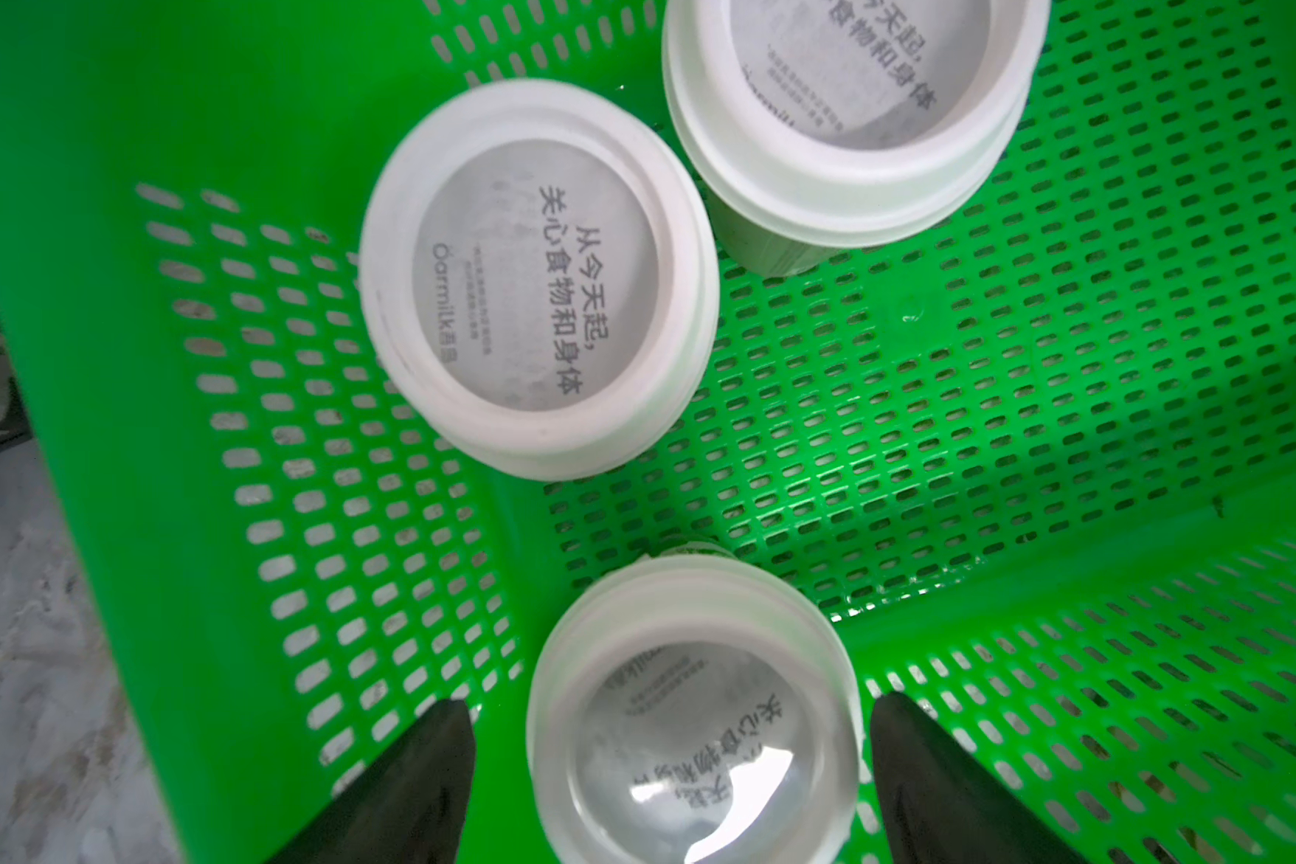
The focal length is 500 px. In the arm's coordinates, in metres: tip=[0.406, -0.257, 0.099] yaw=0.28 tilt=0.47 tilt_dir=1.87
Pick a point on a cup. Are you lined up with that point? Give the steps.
Cup: at (690, 630)
Spot straight below the gripper: (670, 709)
Offset right in the picture ≈ 0.004 m
Offset up in the picture ≈ 0.018 m
Picture right, in the arm's axes = (cos(yaw), sin(yaw)) = (cos(0.28), sin(0.28)) = (0.961, 0.276)
Picture up, in the arm's axes = (-sin(yaw), cos(yaw)) = (-0.276, 0.961)
Move = offset right · picture right + offset up · picture up = 0.004 · (0.961, 0.276) + 0.018 · (-0.276, 0.961) = (-0.001, 0.018) m
Target = tip + move = (0.406, -0.257) + (-0.001, 0.018) = (0.405, -0.239) m
Length of the move = √((-0.001)² + 0.018²) = 0.018 m
Lined up (within 0.02 m)? 0.018 < 0.02, so yes
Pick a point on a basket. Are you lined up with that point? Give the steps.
Basket: at (1120, 669)
Spot straight below the gripper: (670, 709)
Offset right in the picture ≈ 0.123 m
Offset up in the picture ≈ -0.010 m (measured in the arm's xy plane; from this camera angle, the point appears above the landing spot)
Picture right, in the arm's axes = (cos(yaw), sin(yaw)) = (cos(0.28), sin(0.28)) = (0.961, 0.276)
Picture up, in the arm's axes = (-sin(yaw), cos(yaw)) = (-0.276, 0.961)
Move = offset right · picture right + offset up · picture up = 0.123 · (0.961, 0.276) + (-0.010) · (-0.276, 0.961) = (0.121, 0.024) m
Target = tip + move = (0.406, -0.257) + (0.121, 0.024) = (0.527, -0.233) m
Length of the move = √(0.121² + 0.024²) = 0.123 m
Lined up (within 0.02 m)? 0.123 ≥ 0.02, so no
